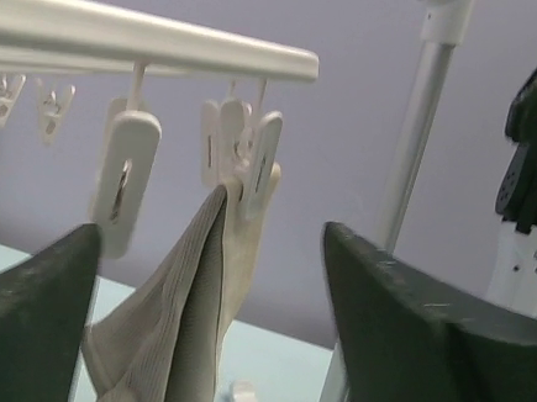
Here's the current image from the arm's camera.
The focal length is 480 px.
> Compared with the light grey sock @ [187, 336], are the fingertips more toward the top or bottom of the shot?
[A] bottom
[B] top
B
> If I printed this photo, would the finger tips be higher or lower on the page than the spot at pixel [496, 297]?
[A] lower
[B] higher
B
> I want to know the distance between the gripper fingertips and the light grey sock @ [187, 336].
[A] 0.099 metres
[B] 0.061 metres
B
